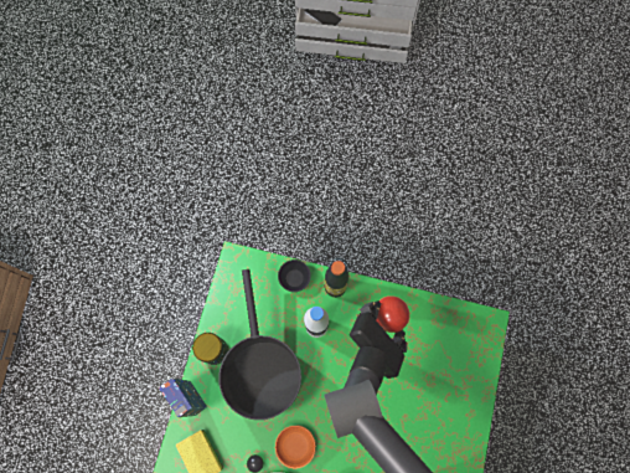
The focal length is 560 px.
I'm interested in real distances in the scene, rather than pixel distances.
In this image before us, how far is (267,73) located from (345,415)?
1936 millimetres

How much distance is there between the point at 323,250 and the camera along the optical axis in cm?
235.9

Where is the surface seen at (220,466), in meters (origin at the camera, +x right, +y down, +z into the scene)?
(-0.235, 0.568, 1.387)

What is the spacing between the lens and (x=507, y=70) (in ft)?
8.503

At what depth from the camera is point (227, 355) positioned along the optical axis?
1383 mm

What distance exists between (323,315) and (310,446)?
0.354m

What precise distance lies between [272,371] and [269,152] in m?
1.252

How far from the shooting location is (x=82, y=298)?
2.309 m

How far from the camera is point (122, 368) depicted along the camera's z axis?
2228 mm

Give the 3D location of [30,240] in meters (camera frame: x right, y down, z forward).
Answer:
(-1.210, 0.016, 2.381)

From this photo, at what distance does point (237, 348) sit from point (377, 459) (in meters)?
0.542

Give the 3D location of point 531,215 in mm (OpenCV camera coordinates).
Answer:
(913, -89, 2395)

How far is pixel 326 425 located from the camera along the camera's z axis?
1.436 metres

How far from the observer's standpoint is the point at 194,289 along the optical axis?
7.596ft

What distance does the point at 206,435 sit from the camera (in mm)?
1427

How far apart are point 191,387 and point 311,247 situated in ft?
3.431

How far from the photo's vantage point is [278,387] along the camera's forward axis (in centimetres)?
145.9
